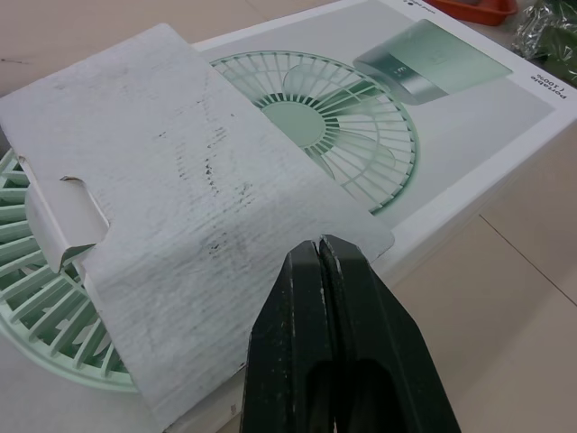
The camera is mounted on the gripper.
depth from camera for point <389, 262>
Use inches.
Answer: 4.2 inches
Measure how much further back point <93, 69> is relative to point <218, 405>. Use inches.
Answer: 2.2 inches
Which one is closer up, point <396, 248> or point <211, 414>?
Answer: point <211, 414>
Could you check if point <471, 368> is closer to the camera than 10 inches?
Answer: yes
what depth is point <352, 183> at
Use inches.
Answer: 5.0 inches
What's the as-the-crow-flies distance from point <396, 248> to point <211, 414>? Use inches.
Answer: 2.8 inches
